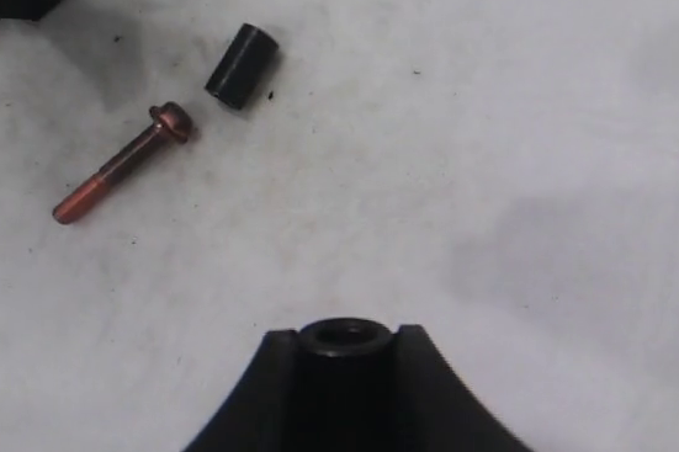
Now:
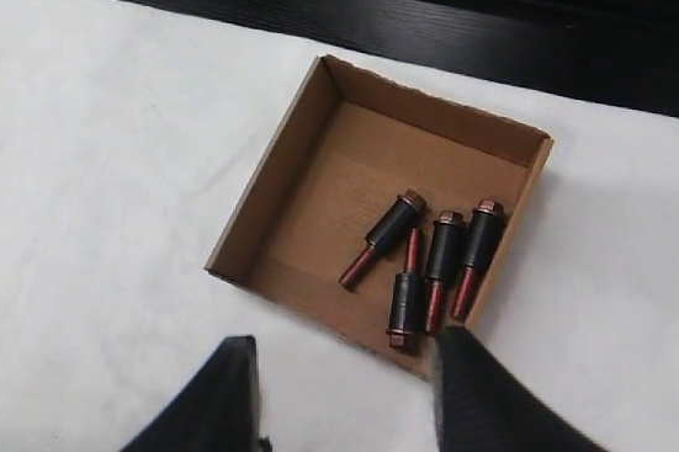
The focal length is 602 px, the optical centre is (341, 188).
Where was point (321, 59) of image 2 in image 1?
out of view
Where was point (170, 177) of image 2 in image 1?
out of view
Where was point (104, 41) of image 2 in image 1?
out of view
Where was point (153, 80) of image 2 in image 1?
out of view
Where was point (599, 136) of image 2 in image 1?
out of view
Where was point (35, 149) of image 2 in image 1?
out of view
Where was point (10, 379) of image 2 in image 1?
out of view
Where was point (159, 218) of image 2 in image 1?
out of view
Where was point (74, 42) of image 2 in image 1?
out of view
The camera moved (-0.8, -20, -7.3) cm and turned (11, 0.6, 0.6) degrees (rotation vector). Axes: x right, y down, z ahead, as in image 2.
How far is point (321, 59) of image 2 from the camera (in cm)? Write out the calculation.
Match in image 1: out of view, so can't triangulate
Depth by eye ≈ 36.9 cm
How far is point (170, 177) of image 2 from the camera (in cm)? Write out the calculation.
Match in image 1: out of view, so can't triangulate
Depth by eye ≈ 41.6 cm
